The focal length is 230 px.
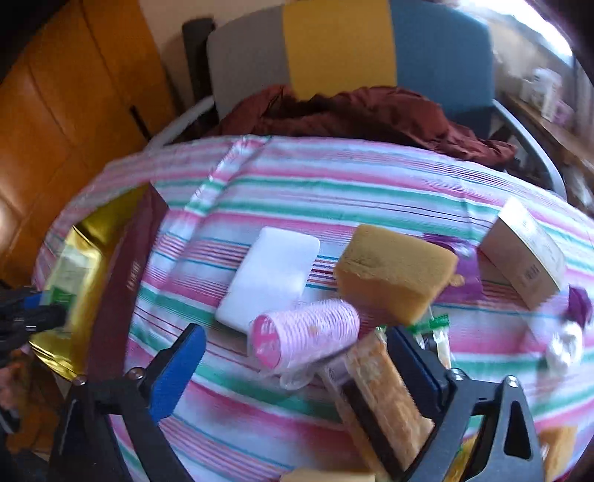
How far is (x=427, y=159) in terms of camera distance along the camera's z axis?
25.8 cm

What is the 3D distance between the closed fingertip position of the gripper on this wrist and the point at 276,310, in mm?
39

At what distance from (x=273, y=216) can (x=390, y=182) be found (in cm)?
14.4

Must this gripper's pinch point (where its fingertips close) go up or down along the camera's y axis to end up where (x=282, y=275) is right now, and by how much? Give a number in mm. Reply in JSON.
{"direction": "up", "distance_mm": 24}

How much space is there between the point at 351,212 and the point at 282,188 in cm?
9.0

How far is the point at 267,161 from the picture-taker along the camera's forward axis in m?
0.30

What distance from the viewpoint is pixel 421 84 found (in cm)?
49.2

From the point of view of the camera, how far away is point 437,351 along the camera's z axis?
12.5 centimetres

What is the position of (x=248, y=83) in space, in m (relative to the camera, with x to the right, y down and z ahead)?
(-0.186, -0.699, 0.692)

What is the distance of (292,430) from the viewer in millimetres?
129

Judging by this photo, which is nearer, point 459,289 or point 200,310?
point 459,289

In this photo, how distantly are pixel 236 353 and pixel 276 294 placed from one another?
5.9 centimetres

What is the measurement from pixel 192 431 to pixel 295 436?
86 mm

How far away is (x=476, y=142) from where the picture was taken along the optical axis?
296 millimetres

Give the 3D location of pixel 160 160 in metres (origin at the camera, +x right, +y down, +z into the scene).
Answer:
(-0.313, -0.229, 0.424)

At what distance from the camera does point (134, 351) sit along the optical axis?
18.0 centimetres

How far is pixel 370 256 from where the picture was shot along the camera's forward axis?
0.15 metres

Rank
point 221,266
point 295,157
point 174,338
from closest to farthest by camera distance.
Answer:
point 174,338
point 221,266
point 295,157

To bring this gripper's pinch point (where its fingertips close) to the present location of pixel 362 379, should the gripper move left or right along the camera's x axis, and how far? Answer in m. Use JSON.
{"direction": "right", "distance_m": 0.039}

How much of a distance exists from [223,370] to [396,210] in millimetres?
224

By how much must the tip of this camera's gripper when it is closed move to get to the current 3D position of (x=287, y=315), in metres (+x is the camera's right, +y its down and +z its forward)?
(-0.005, -0.007, -0.011)

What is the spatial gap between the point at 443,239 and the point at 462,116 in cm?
72.6

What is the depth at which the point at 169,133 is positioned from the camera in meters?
0.64

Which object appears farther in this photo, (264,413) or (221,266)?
(221,266)

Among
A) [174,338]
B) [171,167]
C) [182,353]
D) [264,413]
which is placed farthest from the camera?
[171,167]

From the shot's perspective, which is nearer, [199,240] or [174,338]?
[174,338]

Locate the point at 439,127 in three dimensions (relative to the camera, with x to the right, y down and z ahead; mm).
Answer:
(273, -251, 315)
